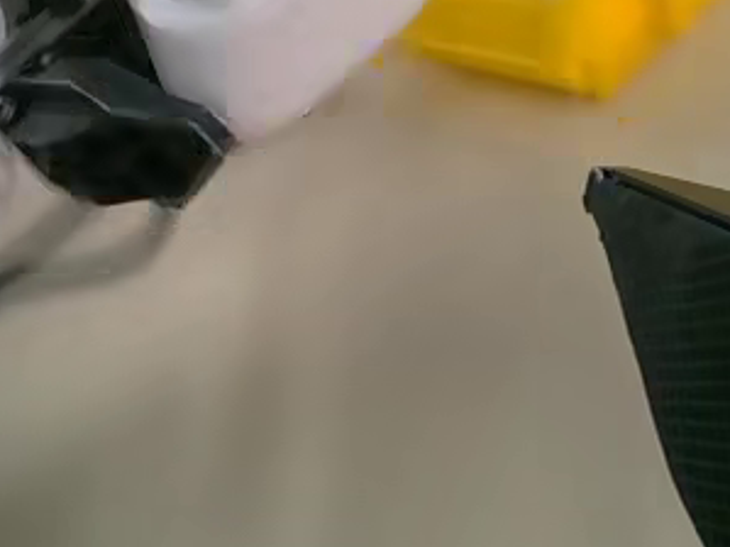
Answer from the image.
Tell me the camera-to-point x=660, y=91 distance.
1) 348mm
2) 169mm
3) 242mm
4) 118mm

1)

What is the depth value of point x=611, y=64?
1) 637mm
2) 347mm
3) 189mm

2)

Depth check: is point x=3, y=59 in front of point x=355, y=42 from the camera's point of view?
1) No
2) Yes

1)

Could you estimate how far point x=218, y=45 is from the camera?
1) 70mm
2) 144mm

2)

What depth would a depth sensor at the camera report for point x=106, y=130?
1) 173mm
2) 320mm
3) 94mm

1)

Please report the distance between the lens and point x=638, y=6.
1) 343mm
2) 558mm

1)

